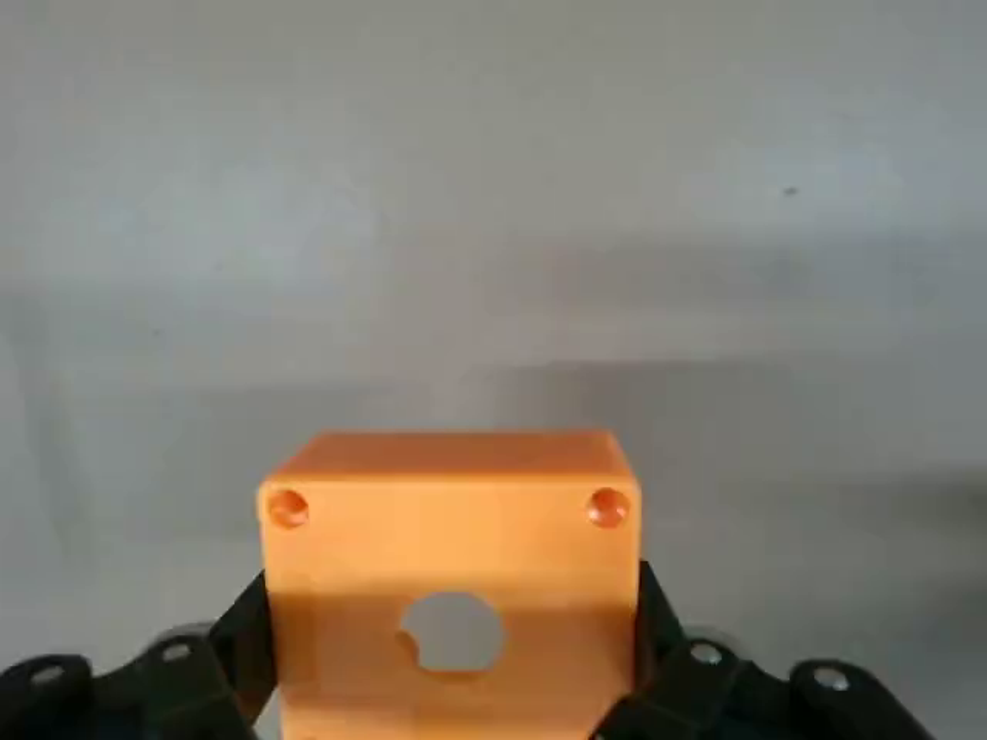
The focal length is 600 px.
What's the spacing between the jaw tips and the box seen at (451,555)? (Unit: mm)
40 mm
